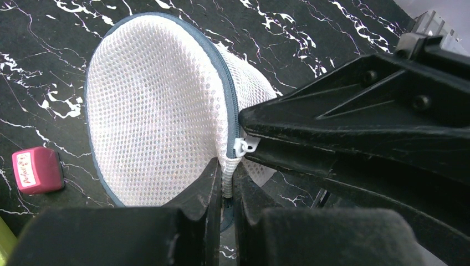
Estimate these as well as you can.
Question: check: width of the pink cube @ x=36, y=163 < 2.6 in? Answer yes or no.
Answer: yes

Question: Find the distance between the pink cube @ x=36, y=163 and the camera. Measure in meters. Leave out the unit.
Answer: 0.209

